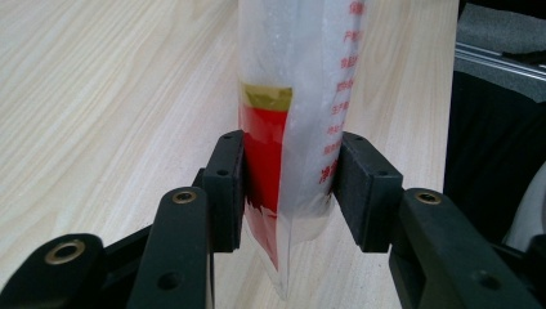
The distance between the lens and the bag at (303, 97) is 7.6 centimetres.
The distance between the lens and the spot at (124, 277) is 6.1 centimetres.
The distance between the lens and the spot at (349, 106) is 22.4 centimetres.
The distance between the lens and the spot at (43, 140) is 20.5 centimetres.
